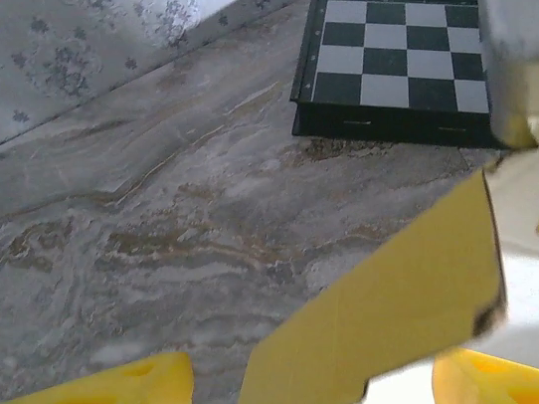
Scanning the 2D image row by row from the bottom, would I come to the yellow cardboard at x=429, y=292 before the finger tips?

Nope.

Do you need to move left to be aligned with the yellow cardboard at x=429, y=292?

Nope.

